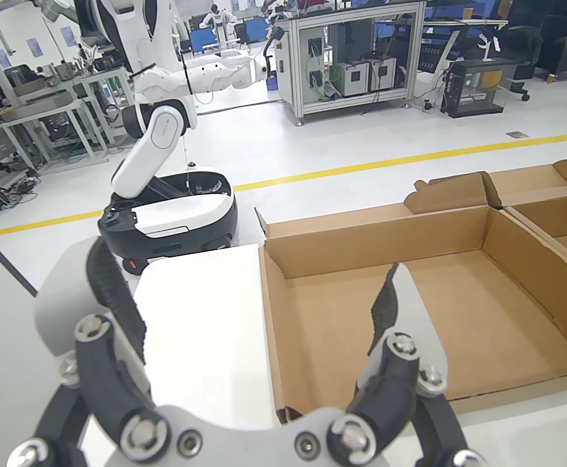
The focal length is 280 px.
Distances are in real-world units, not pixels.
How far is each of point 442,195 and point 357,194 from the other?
4.783ft

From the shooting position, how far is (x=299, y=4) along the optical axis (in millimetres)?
2958

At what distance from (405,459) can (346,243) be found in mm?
249

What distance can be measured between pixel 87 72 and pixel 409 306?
4.400 meters

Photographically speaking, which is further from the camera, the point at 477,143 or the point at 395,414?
the point at 477,143

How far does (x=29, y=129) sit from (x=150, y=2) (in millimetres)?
3580

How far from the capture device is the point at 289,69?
2939 mm

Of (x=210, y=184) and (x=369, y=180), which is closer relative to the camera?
(x=210, y=184)

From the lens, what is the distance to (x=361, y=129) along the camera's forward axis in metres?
2.786

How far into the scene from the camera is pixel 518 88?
10.042 feet

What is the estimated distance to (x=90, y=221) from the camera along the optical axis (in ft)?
6.803

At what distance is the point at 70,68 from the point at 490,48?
480.6cm

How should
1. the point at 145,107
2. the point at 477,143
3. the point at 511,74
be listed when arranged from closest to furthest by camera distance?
the point at 145,107 < the point at 477,143 < the point at 511,74

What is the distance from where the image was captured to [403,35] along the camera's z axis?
297.5 cm

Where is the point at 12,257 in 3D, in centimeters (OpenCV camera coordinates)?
(-208.7, 17.1, 182.3)

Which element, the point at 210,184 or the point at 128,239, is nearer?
the point at 128,239

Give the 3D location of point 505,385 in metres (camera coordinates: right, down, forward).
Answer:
(0.213, 0.145, 0.268)

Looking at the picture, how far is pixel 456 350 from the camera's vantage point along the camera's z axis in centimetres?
30.3

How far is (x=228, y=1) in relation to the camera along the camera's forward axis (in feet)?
14.653

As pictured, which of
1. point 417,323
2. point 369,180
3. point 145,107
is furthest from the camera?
point 369,180

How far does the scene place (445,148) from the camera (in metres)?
2.295

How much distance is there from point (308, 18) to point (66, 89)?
280.9 cm

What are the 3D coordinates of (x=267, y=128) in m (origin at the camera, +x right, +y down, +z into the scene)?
(-0.182, -1.172, 3.148)
